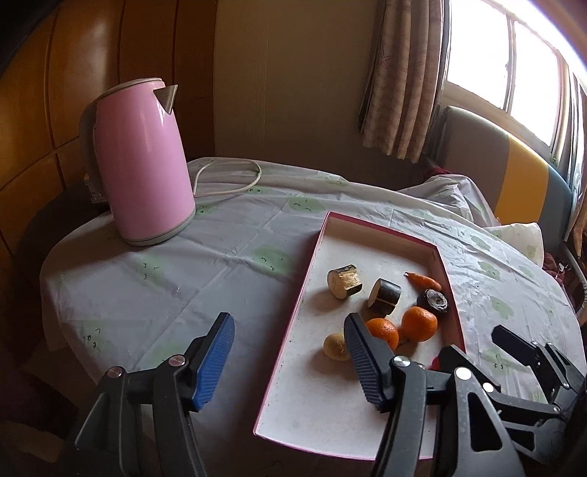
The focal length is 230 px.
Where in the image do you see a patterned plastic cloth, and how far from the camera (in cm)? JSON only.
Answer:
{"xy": [183, 279], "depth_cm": 25.1}

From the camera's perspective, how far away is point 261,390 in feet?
0.545

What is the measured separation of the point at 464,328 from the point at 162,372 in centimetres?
32.8

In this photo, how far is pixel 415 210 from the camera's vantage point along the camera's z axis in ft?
1.411

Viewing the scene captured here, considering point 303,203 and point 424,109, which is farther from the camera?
point 424,109

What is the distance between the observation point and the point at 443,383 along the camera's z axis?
0.063 meters

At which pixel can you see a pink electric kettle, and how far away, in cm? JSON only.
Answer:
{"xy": [141, 161], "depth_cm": 22.8}

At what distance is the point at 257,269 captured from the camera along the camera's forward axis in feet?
0.894

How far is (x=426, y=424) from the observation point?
0.137 metres

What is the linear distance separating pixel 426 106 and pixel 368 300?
1049mm

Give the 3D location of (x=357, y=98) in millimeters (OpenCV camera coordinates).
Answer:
(376, -862, 977)

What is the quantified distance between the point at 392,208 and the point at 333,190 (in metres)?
0.124

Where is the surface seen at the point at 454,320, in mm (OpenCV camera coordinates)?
(195, 76, 206)

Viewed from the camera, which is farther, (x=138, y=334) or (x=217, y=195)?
(x=217, y=195)

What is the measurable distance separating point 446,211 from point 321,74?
107.9cm

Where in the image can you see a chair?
(514, 173)

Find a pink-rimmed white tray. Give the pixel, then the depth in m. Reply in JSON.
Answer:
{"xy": [312, 404], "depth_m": 0.158}

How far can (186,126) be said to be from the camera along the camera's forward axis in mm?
1165

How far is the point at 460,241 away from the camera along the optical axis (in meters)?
0.366

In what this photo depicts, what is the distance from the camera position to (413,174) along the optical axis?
3.400 ft

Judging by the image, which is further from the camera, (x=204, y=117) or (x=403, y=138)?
(x=204, y=117)
